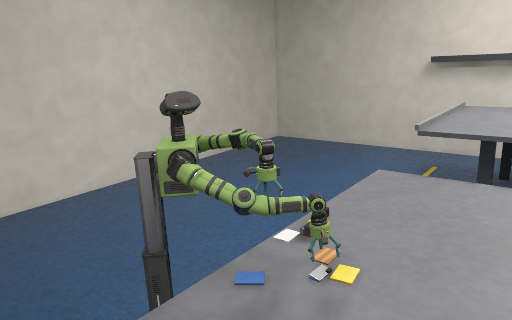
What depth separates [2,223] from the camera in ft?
14.87

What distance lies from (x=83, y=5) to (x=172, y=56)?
161.2cm

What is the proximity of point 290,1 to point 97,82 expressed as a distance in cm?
464.0

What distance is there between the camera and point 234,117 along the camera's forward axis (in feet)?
25.79

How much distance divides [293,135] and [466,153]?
3.61m

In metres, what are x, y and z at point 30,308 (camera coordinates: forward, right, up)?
(2.872, -1.706, -1.124)

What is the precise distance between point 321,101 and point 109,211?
5114 millimetres

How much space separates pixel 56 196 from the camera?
5223mm

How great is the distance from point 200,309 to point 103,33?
5112 millimetres

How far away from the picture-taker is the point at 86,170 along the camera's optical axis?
551.2cm

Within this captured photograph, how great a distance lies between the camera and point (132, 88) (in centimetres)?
593.2

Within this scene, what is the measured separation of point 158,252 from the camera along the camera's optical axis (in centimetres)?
179.0

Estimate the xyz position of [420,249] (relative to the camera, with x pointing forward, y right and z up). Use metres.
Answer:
(1.747, 0.757, -0.412)

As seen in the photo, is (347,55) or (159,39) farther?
(347,55)

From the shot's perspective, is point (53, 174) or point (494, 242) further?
point (53, 174)

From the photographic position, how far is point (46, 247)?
12.665 feet

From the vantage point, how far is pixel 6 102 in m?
4.62

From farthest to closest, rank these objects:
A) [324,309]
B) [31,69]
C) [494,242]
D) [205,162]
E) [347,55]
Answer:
[347,55]
[205,162]
[31,69]
[494,242]
[324,309]

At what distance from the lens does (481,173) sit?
12.276 ft

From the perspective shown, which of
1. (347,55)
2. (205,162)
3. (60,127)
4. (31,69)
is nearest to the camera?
(31,69)

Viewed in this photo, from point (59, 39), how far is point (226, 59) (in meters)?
3.21

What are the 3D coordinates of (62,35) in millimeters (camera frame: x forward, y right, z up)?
(5026, -2562, 1649)

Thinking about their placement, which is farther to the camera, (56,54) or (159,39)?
(159,39)
